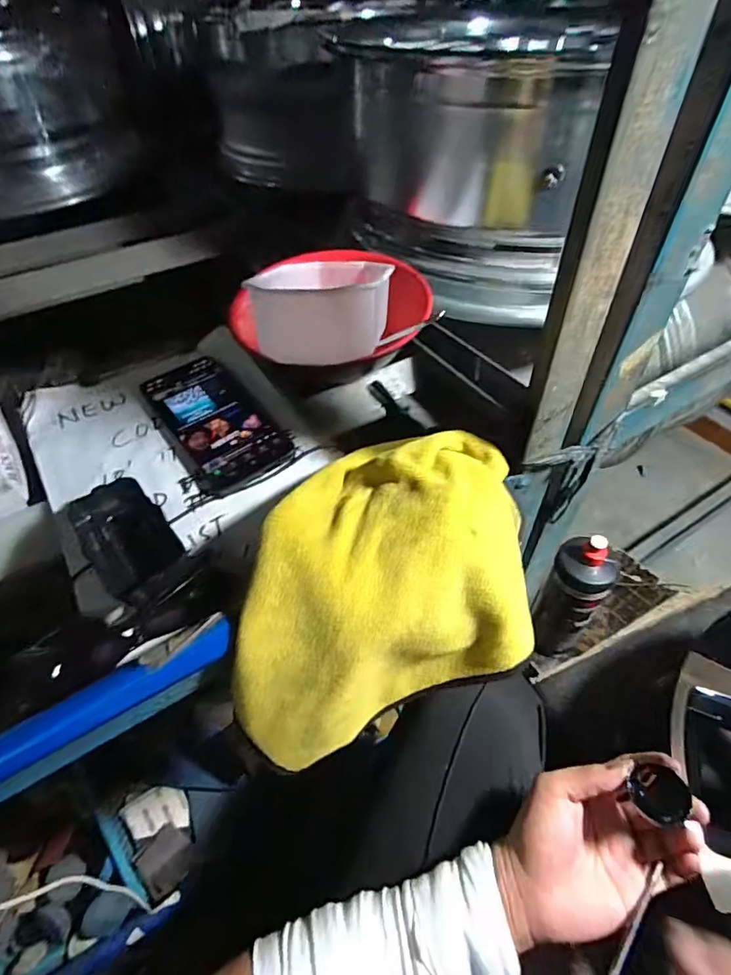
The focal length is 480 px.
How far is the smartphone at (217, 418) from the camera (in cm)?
43.6
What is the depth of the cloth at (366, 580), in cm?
35.4
